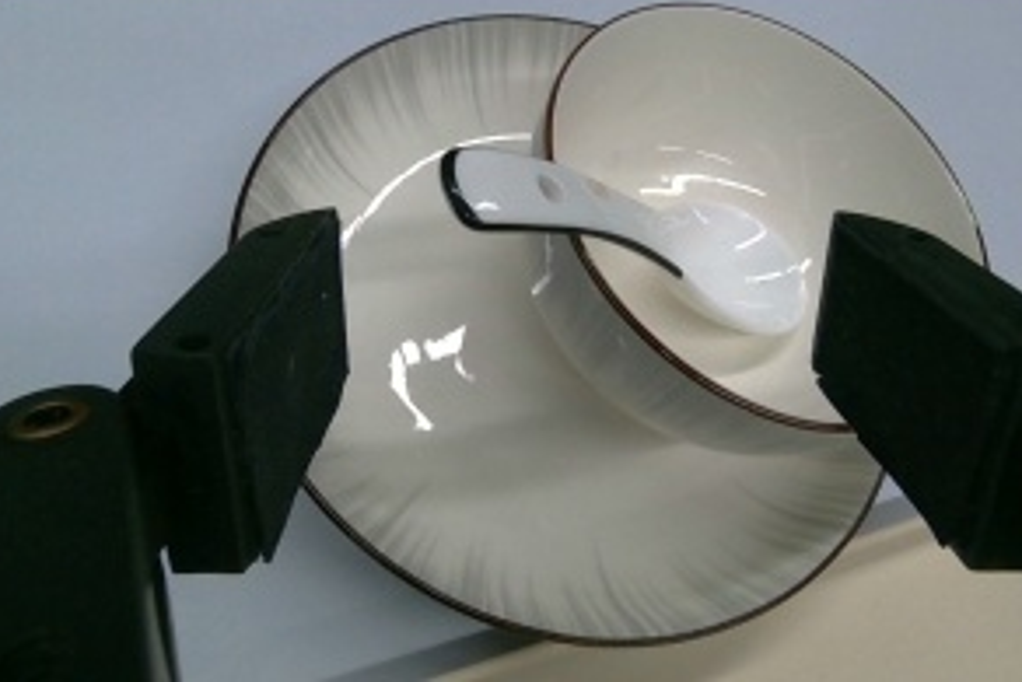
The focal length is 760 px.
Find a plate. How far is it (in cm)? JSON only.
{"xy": [600, 533], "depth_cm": 19.0}
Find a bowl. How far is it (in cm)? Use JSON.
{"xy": [712, 110], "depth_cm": 21.5}
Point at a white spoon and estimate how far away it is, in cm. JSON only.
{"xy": [512, 190], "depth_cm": 13.5}
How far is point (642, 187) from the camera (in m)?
0.21
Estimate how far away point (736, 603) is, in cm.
16.9
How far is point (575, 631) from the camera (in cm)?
15.7
